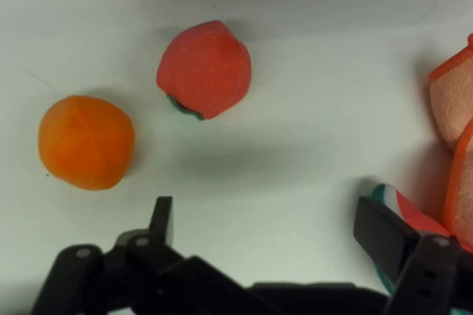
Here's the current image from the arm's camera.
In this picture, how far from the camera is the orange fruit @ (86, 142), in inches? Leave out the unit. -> 7.4
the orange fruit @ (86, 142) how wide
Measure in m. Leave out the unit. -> 0.056
